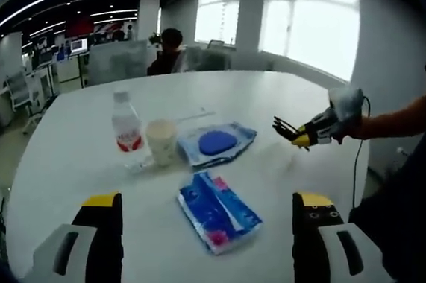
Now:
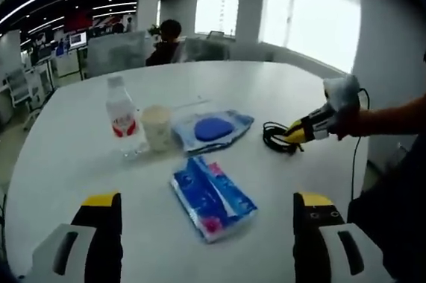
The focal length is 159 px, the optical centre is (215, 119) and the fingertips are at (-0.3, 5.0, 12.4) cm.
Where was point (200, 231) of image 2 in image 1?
[206, 244]
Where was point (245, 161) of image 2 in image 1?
[249, 175]
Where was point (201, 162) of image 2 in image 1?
[207, 177]
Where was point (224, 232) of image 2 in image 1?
[230, 245]
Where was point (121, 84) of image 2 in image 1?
[127, 100]
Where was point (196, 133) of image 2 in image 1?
[200, 147]
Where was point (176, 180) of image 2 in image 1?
[182, 195]
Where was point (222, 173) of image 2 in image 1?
[227, 187]
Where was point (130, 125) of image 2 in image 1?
[136, 140]
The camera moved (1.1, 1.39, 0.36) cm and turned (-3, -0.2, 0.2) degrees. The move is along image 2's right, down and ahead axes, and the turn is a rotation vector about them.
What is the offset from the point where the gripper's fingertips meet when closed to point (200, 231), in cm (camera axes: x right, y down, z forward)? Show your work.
In image 1: (206, 244)
Lens distortion: too large to triangulate
Depth by eye ≈ 20.1 cm
Right of the camera ≈ -2.3 cm
Down from the camera ≈ 17.4 cm
Offset = (right, down, depth) − fingertips = (-2.3, 17.4, 20.1) − (-0.3, 5.0, 12.4) = (-2.0, 12.4, 7.7) cm
Would the fingertips close on that exact spot? no
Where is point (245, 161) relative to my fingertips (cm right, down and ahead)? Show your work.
In image 1: (249, 175)
Lens distortion: small
Corrected for the turn = (249, 175) rotated by (3, 0.2, -0.2) degrees = (249, 166)
Shift in y = 166 − 161 = 5 px, too small to triangulate
Depth by eye ≈ 34.0 cm
Right of the camera ≈ 6.8 cm
Down from the camera ≈ 9.4 cm
Offset = (right, down, depth) − fingertips = (6.8, 9.4, 34.0) − (-0.3, 5.0, 12.4) = (7.1, 4.4, 21.6) cm
Would the fingertips close on that exact spot? no
